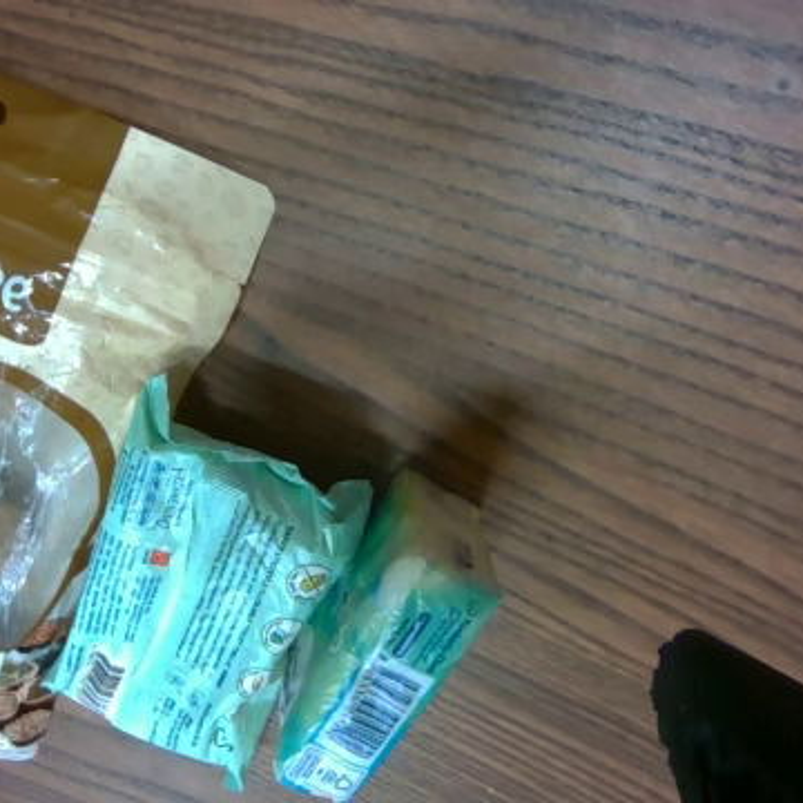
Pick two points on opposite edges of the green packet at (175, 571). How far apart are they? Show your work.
Physical span ≈ 6.3 cm
Endpoints: (101, 535), (298, 631)
Apparent span = √((298 - 101)² + (631 - 535)²) = 219 px
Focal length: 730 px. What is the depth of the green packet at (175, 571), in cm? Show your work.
Depth = focal length × physical span / apparent span = 730 × 6.3 / 219 = 21.0 cm
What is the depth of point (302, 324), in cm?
20.9
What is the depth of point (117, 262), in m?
0.20
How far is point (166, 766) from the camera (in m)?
0.26
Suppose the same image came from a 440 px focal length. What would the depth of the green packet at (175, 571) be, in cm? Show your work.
Depth = focal length × physical span / apparent span = 440 × 6.3 / 219 = 12.7 cm
